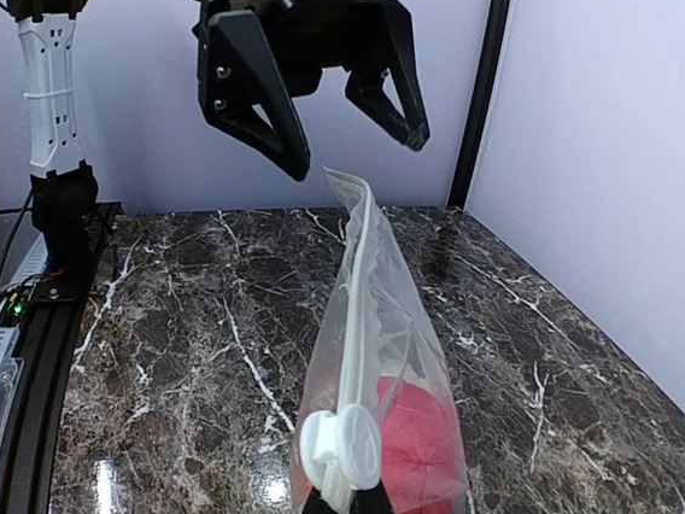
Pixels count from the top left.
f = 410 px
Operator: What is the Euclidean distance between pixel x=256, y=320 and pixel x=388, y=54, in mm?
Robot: Roughly 363 millimeters.
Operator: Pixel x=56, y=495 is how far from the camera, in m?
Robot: Roughly 0.242 meters.
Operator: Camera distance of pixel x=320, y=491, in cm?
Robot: Roughly 7.2 centimeters.
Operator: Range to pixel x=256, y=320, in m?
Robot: Roughly 0.480 meters.
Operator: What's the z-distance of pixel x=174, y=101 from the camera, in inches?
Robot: Roughly 25.3 inches.
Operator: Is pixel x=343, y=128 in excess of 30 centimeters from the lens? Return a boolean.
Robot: True
